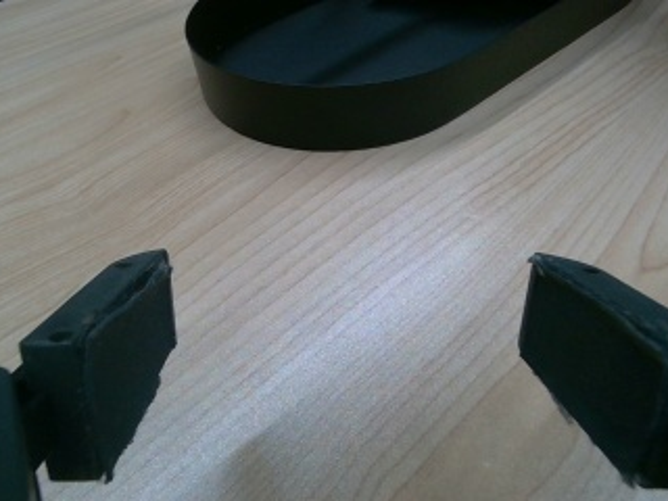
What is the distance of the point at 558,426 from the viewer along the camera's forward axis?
11.9 cm

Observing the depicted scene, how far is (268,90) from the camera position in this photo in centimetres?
18.0

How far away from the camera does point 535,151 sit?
0.620ft

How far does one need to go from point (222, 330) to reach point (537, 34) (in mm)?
193

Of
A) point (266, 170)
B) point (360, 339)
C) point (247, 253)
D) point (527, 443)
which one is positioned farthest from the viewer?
point (266, 170)

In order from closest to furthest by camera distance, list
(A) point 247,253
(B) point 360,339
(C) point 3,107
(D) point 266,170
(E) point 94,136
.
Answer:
(B) point 360,339 → (A) point 247,253 → (D) point 266,170 → (E) point 94,136 → (C) point 3,107

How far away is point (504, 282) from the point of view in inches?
5.82

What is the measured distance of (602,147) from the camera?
0.19m

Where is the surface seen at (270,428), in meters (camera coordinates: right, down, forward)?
(-0.017, 0.048, 0.120)

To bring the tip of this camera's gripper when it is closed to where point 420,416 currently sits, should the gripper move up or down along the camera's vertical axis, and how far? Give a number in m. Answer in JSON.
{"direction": "down", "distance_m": 0.036}

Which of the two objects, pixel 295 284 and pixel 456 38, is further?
pixel 456 38

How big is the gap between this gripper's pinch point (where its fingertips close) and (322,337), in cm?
3.1

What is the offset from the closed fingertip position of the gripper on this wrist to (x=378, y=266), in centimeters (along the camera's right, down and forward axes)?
(1.3, -0.2, 4.0)

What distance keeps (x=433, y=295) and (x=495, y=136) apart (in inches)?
3.47

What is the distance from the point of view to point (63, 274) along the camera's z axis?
0.16 meters

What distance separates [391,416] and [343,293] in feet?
0.14

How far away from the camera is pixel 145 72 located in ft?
0.81

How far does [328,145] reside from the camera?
193 mm

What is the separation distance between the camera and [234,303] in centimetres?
14.6

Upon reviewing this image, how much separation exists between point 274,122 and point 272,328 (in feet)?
0.30

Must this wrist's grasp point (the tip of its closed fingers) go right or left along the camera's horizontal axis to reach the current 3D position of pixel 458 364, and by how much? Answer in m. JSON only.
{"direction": "right", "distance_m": 0.033}

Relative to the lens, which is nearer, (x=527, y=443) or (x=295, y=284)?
(x=527, y=443)

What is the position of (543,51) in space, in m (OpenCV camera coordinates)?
(0.102, -0.097, 0.227)

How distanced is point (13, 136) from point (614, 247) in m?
0.26

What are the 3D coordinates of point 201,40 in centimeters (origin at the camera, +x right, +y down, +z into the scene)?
(-6.7, -10.6, 22.5)

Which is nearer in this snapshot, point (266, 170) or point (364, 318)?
point (364, 318)

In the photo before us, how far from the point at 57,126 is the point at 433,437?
0.723 ft
